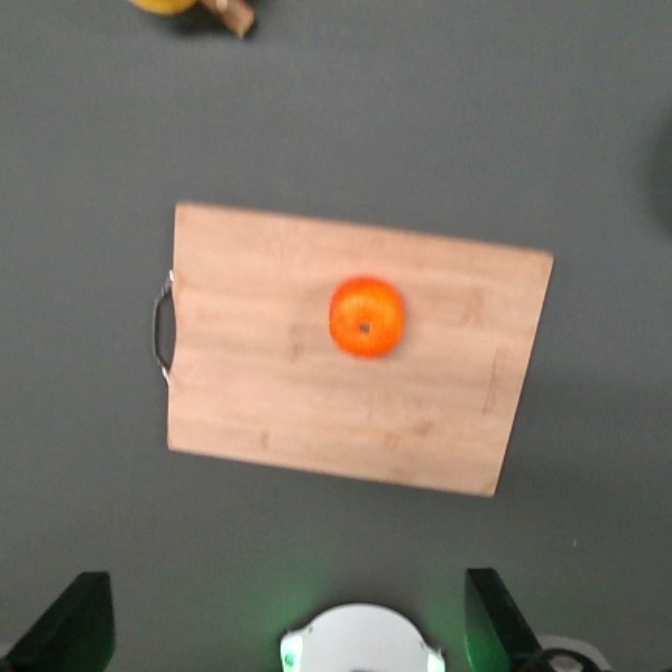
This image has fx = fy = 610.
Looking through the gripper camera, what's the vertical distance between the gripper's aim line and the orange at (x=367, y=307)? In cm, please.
up 9.2
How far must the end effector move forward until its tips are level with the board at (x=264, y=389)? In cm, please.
41.7
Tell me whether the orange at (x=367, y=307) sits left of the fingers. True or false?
False
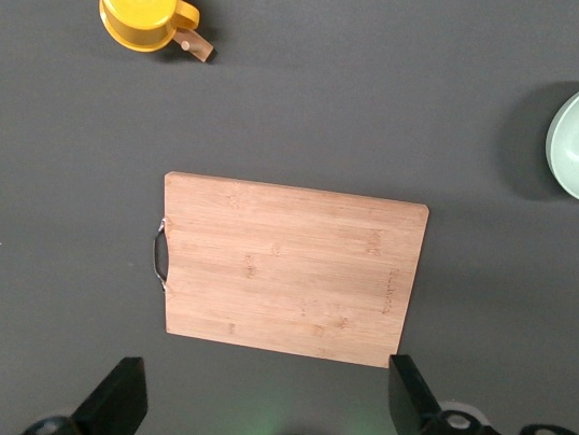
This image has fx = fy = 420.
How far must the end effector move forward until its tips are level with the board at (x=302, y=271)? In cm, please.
38.4
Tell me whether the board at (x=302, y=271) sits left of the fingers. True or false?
False
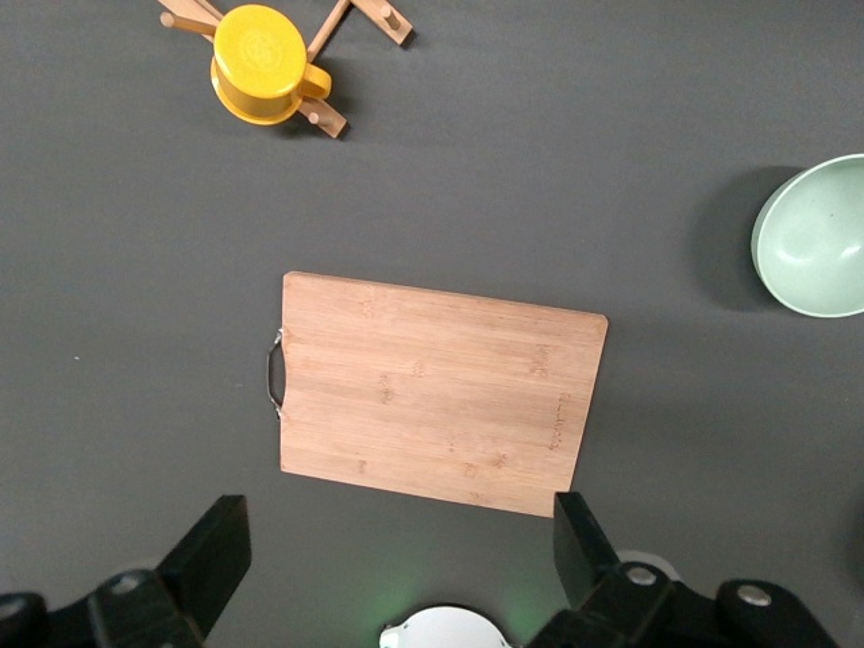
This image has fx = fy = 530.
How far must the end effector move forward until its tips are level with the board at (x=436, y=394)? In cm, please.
39.2
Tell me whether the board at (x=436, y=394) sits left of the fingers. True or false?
False
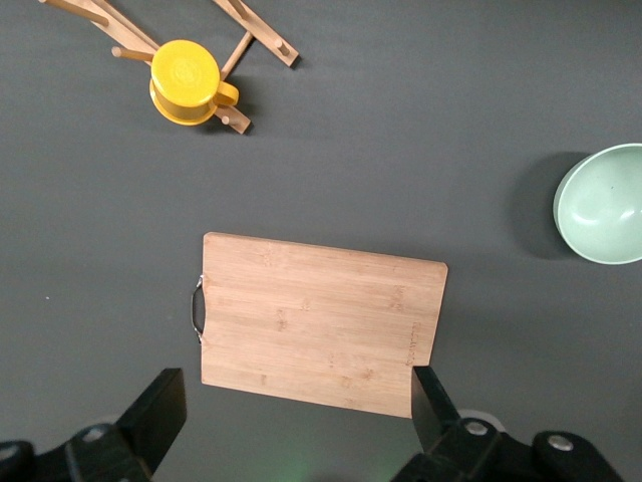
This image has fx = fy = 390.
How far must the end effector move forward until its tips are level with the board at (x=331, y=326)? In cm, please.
37.5
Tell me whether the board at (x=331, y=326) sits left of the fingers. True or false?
False
